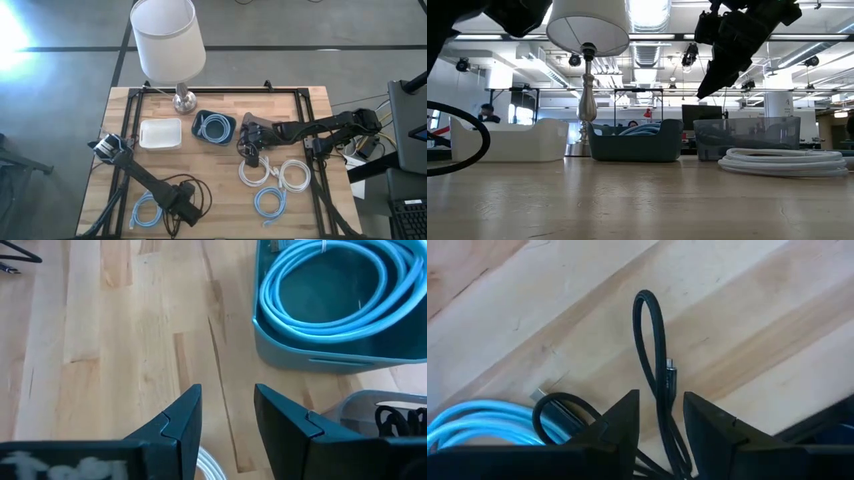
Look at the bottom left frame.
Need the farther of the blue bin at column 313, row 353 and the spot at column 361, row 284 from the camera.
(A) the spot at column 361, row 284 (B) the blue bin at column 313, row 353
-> (A) the spot at column 361, row 284
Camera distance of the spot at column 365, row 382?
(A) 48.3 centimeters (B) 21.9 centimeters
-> (B) 21.9 centimeters
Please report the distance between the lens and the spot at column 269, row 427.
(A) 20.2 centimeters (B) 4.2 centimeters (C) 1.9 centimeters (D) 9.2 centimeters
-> (D) 9.2 centimeters
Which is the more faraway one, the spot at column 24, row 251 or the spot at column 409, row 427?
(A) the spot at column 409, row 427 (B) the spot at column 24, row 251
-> (B) the spot at column 24, row 251
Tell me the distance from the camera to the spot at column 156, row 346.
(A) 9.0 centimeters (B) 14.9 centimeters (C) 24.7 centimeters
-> (C) 24.7 centimeters
